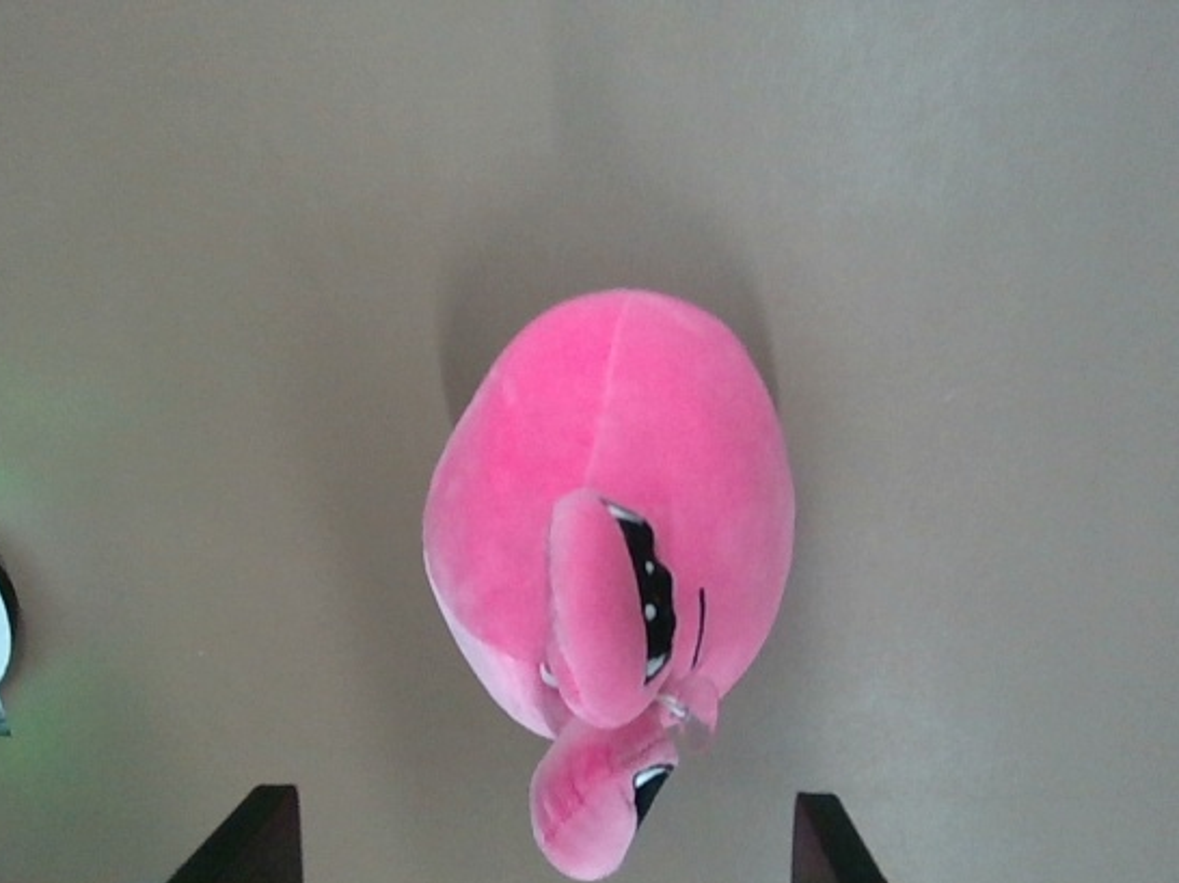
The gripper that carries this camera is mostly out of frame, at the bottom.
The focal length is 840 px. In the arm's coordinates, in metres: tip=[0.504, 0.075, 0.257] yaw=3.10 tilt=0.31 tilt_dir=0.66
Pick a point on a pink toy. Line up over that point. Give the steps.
Pink toy: at (610, 506)
Where the gripper would land: (610, 706)
Gap right in the image ≈ -0.007 m
Gap up in the image ≈ 0.046 m
Image right, in the arm's axes = (cos(yaw), sin(yaw)) = (cos(3.10), sin(3.10)) = (-0.999, 0.042)
Image up, in the arm's axes = (-sin(yaw), cos(yaw)) = (-0.042, -0.999)
Move = gap right * image right + gap up * image up = -0.007 * (-0.999, 0.042) + 0.046 * (-0.042, -0.999) = (0.005, -0.046) m
New position = tip + move = (0.504, 0.075) + (0.005, -0.046) = (0.509, 0.029) m
Length of the move = sqrt(0.005^2 + (-0.046)^2) = 0.046 m
Lined up already (within 0.02 m)? 0.046 >= 0.02, so no
